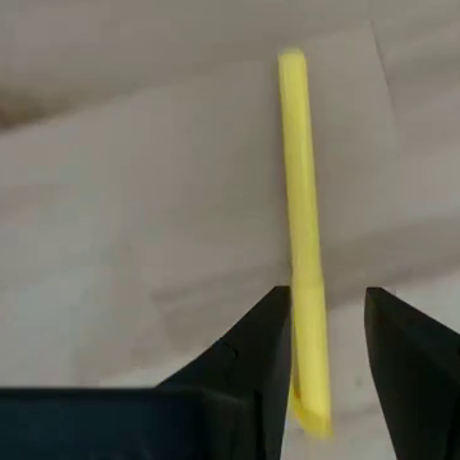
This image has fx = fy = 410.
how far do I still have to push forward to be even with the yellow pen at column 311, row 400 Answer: ~2.3 centimeters.
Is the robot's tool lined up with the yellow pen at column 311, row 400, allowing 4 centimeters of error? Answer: No.
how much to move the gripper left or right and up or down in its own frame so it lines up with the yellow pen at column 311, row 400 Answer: Left 0.1 centimeters / down 5.5 centimeters.
